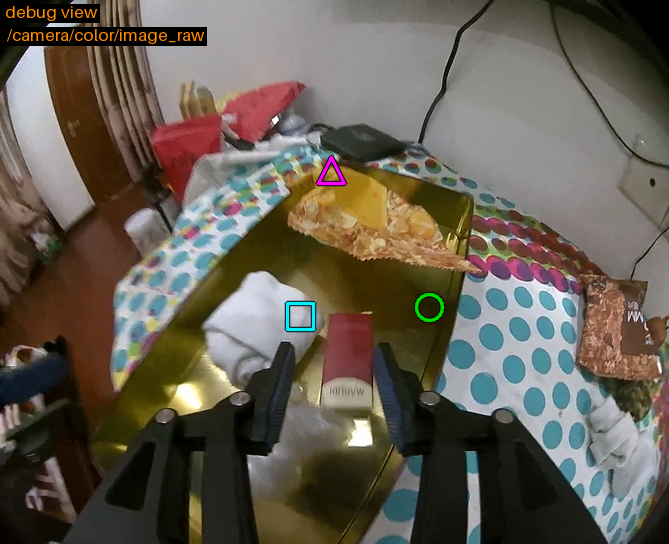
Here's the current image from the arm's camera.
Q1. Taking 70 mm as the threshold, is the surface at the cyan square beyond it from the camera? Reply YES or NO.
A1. YES

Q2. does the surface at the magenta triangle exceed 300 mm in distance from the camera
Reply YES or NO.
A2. NO

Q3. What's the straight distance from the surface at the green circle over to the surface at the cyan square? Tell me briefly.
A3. Just about 107 mm.

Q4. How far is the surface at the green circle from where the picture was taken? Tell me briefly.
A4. About 199 mm.

